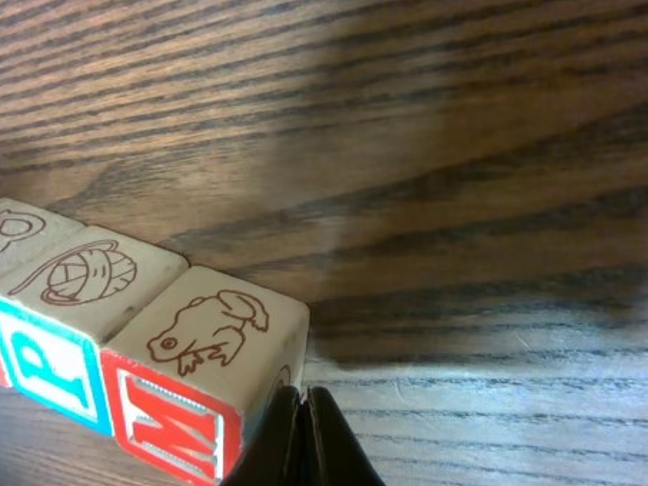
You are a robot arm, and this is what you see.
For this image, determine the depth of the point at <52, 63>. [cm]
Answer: 9.4 cm
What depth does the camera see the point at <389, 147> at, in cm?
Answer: 7.8 cm
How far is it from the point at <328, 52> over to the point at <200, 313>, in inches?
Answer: 2.2 in
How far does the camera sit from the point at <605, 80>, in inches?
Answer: 2.5 in
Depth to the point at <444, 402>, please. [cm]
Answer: 9.9 cm
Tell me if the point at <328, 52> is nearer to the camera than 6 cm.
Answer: nope
